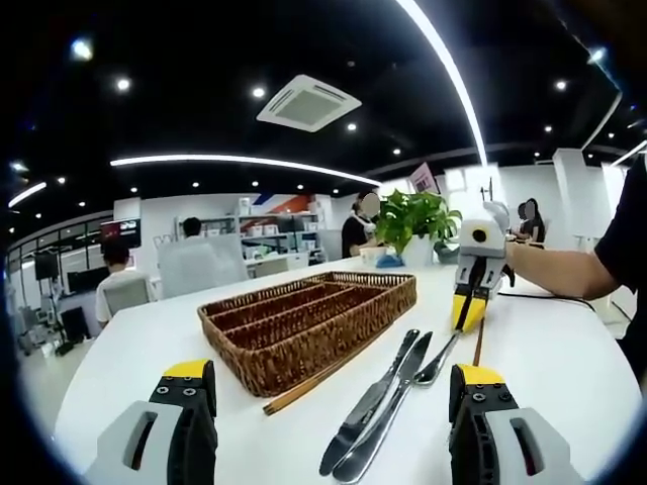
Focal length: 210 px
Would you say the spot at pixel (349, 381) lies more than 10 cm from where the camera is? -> yes
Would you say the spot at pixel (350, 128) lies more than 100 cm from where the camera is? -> yes
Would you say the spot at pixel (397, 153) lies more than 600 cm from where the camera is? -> no
